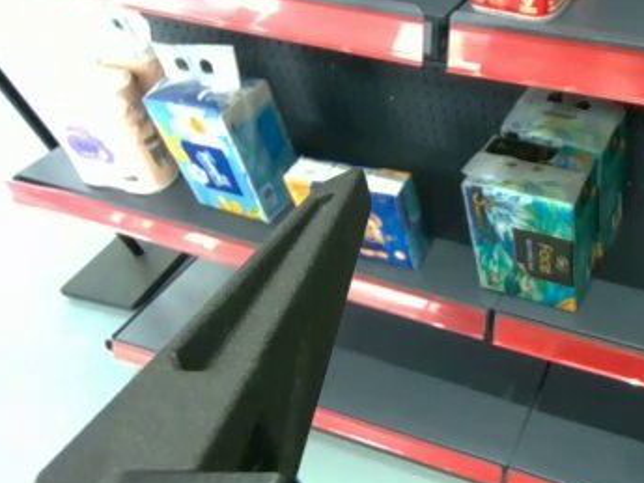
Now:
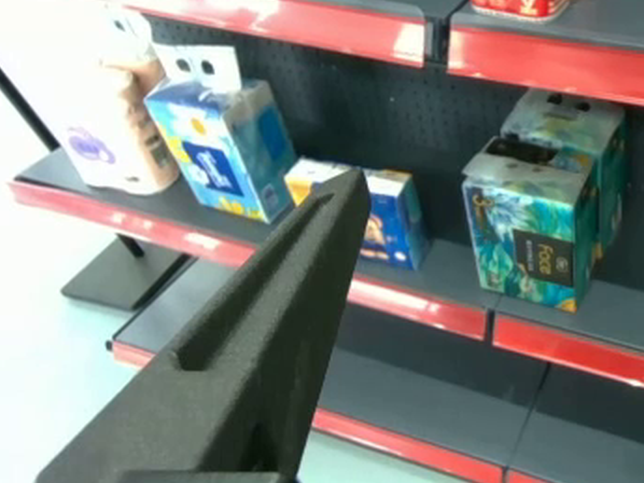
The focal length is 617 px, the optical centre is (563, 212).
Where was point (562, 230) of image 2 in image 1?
[562, 229]
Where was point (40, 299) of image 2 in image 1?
[39, 297]
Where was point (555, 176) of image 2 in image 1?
[555, 175]
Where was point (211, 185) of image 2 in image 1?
[211, 184]
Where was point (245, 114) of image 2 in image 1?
[244, 113]
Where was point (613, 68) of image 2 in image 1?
[613, 67]
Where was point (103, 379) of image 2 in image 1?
[103, 378]
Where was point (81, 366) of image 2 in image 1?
[80, 365]
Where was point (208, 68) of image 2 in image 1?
[206, 67]
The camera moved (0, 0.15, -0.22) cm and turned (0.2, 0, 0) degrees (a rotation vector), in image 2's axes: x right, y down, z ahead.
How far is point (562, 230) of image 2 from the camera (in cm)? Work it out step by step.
Match in image 1: (562, 229)
Lens distortion: small
Without the rotation = (562, 229) rotated by (-0.2, 0, 0) degrees = (562, 231)
Disparity in y = 231 − 230 = 1 px, too small to triangulate
Depth by eye ≈ 66.2 cm
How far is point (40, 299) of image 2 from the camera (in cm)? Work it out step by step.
Match in image 1: (39, 297)
Lens distortion: small
Without the rotation = (39, 297) rotated by (-0.2, 0, 0) degrees = (39, 299)
Disparity in x = 39 − 40 = -1 px, too small to triangulate
Depth by eye ≈ 120.4 cm
